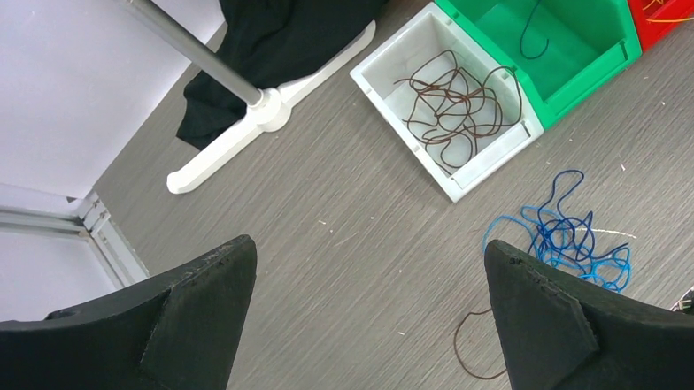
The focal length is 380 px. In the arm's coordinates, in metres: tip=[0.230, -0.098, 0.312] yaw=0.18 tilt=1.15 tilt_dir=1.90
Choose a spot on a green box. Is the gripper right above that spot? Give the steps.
Green box: at (582, 19)
Going straight down, the gripper lands at: (462, 275)
Offset right in the image ≈ 0.148 m
Offset up in the image ≈ 0.263 m
Image right, in the arm's axes = (cos(yaw), sin(yaw)) = (cos(0.18), sin(0.18)) = (0.984, 0.179)
Image up, in the arm's axes = (-sin(yaw), cos(yaw)) = (-0.179, 0.984)
Move = offset right × image right + offset up × image up = 0.148 × (0.984, 0.179) + 0.263 × (-0.179, 0.984) = (0.099, 0.285) m
Target = tip + move = (0.230, -0.098) + (0.099, 0.285) = (0.329, 0.187) m
Length of the move = √(0.099² + 0.285²) = 0.302 m
Lined up (within 0.02 m)? 0.302 ≥ 0.02, so no
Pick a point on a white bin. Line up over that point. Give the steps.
White bin: at (431, 34)
Going straight down, the gripper lands at: (462, 275)
Offset right in the image ≈ -0.010 m
Offset up in the image ≈ 0.268 m
Image right, in the arm's axes = (cos(yaw), sin(yaw)) = (cos(0.18), sin(0.18)) = (0.984, 0.179)
Image up, in the arm's axes = (-sin(yaw), cos(yaw)) = (-0.179, 0.984)
Move = offset right × image right + offset up × image up = -0.010 × (0.984, 0.179) + 0.268 × (-0.179, 0.984) = (-0.058, 0.262) m
Target = tip + move = (0.230, -0.098) + (-0.058, 0.262) = (0.172, 0.164) m
Length of the move = √((-0.058)² + 0.262²) = 0.268 m
Lined up already (within 0.02 m)? 0.268 ≥ 0.02, so no
